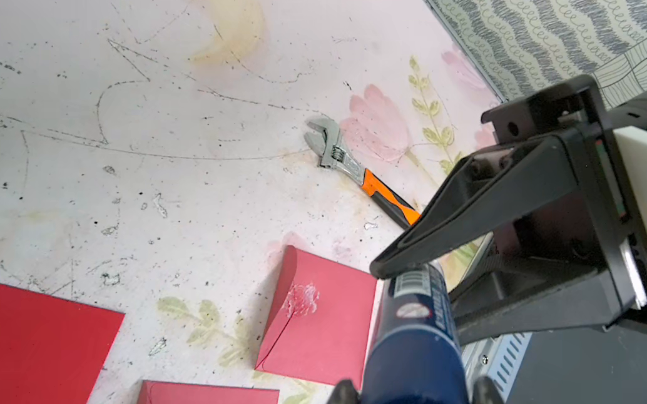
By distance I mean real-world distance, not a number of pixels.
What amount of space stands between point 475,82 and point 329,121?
0.306 m

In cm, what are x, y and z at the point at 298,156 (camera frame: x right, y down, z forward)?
(-2.4, -5.0, 49.0)

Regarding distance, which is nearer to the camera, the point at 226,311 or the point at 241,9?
the point at 226,311

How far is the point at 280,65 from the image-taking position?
0.515 meters

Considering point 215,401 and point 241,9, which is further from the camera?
point 241,9

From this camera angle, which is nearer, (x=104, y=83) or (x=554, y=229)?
(x=554, y=229)

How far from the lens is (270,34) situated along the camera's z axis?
1.710 ft

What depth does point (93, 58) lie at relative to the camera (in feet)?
1.424

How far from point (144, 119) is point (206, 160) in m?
0.063

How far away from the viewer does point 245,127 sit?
18.70 inches

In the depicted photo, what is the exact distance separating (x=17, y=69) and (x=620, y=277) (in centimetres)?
46.8

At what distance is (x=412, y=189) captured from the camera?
544 millimetres

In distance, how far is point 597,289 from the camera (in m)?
0.140

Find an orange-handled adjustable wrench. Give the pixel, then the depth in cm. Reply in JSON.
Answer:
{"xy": [361, 174], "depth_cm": 50.7}

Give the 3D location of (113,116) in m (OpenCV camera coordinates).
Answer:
(-0.184, -0.075, 0.428)

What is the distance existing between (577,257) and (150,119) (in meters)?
0.397

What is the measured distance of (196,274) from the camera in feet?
1.368

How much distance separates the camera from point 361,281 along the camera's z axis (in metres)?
0.477
